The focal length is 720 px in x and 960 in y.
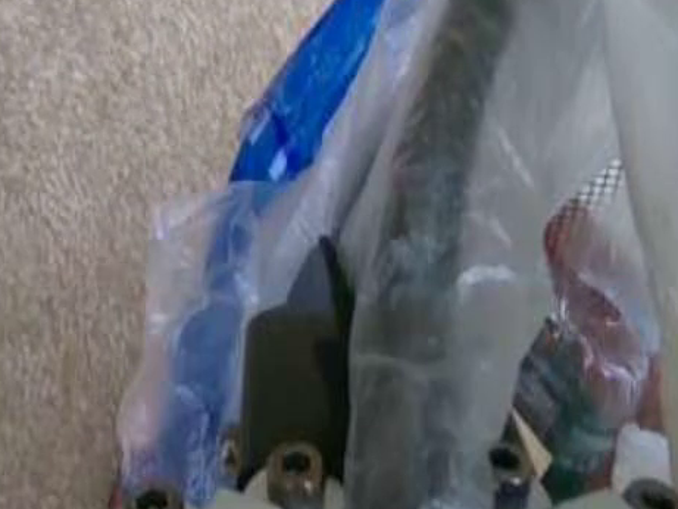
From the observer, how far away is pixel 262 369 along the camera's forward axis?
11.7 centimetres

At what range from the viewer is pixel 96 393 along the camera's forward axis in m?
0.320

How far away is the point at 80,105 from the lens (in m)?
0.337

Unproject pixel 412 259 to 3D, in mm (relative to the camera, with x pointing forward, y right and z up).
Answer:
(109, 11, -1)

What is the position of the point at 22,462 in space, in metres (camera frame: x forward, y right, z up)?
(0.299, -0.137, -0.067)

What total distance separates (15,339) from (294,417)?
0.237 metres

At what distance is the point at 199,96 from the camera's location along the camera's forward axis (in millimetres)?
374

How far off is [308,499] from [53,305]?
253 mm

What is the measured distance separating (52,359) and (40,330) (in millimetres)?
11

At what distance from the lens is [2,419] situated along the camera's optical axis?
0.977 ft

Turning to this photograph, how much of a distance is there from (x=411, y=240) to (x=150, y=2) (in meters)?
0.293

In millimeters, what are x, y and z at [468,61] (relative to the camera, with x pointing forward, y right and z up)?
(120, 21, 23)

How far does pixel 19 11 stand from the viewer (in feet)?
1.072

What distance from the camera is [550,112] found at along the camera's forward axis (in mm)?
134

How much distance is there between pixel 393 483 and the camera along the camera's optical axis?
0.097 m

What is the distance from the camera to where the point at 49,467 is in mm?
305
